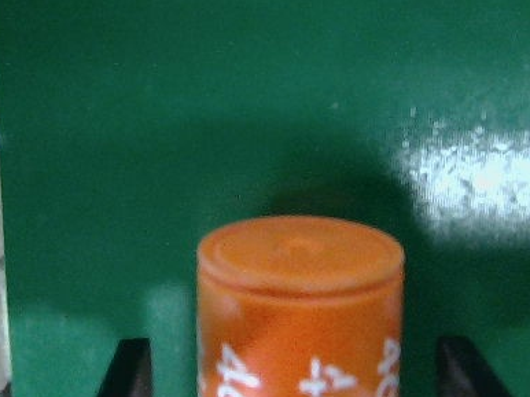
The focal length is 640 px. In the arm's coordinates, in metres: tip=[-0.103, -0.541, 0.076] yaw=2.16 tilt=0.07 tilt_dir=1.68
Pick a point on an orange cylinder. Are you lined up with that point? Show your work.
Orange cylinder: pixel (298, 293)
Where the gripper would land: (298, 360)
Gap right in the image ≈ -0.004 m
Gap up in the image ≈ 0.030 m
Image right, in the arm's axes = (cos(yaw), sin(yaw)) = (cos(2.16), sin(2.16)) = (-0.556, 0.831)
Image up, in the arm's axes = (-sin(yaw), cos(yaw)) = (-0.831, -0.556)
Move = gap right · image right + gap up · image up = -0.004 · (-0.556, 0.831) + 0.030 · (-0.831, -0.556) = (-0.023, -0.020) m
Target = tip + move = (-0.103, -0.541) + (-0.023, -0.020) = (-0.126, -0.561) m
Distance to move = √((-0.023)² + (-0.020)²) = 0.030 m
Lined up (within 0.02 m)? 0.030 ≥ 0.02, so no
